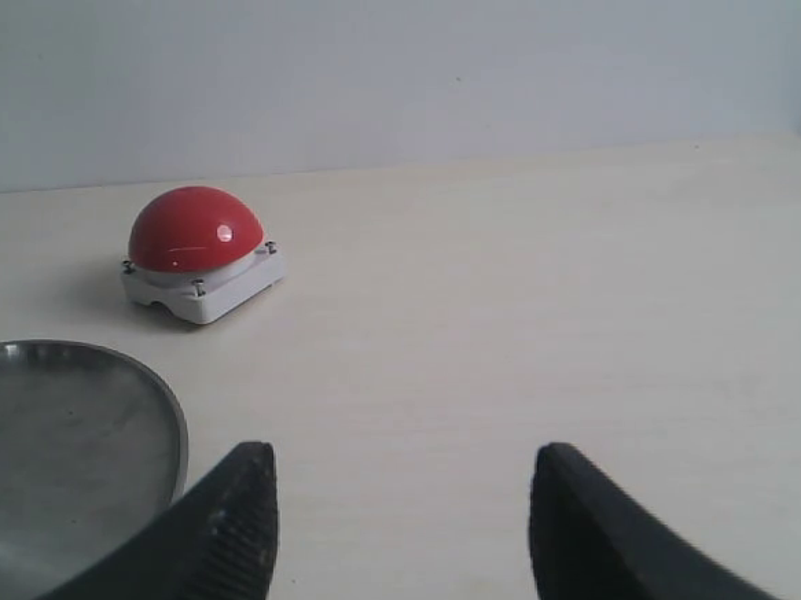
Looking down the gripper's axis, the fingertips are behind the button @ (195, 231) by 0.319m.
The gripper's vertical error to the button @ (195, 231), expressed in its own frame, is 0.034m down.
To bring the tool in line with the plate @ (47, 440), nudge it left.
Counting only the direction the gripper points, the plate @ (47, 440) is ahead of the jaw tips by 0.220m.
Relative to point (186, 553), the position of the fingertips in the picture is higher.
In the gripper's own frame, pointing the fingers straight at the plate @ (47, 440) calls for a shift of 0.188m left and 0.125m down.
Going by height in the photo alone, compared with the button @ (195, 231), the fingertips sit lower.
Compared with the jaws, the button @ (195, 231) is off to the left.
